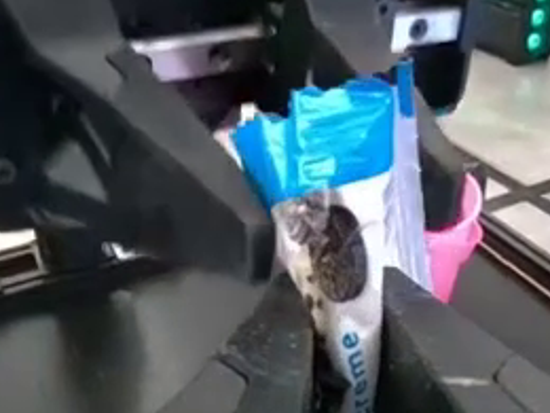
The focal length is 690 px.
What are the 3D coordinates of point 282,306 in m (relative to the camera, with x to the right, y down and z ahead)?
(0.001, 0.013, 0.091)

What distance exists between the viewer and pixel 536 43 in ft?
11.190

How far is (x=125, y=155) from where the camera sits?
121 mm

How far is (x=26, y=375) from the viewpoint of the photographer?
1.729 feet

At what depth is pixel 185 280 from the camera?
24.58 inches

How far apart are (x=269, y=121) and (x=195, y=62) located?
0.073 metres

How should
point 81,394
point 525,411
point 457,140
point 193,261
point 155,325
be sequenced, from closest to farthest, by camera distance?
1. point 525,411
2. point 193,261
3. point 81,394
4. point 155,325
5. point 457,140

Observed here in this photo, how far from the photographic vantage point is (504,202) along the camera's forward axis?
2.353 metres

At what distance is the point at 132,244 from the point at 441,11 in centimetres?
11.5

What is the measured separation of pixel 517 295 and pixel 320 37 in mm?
505

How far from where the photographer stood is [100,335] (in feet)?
1.846

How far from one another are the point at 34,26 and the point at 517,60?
363.6 cm

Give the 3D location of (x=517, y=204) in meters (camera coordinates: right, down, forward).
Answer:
(0.822, -0.008, 2.338)

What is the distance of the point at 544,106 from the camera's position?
3026mm

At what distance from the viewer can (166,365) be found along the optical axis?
53.3 centimetres

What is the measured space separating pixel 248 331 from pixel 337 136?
29mm

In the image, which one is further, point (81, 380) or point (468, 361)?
point (81, 380)

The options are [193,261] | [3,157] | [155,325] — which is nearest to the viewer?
[193,261]

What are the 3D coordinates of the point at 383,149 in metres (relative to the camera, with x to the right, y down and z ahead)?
(0.015, -0.008, 0.093)

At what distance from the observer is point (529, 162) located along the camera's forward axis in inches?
101.85

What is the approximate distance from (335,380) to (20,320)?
0.542m

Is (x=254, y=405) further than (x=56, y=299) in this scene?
No
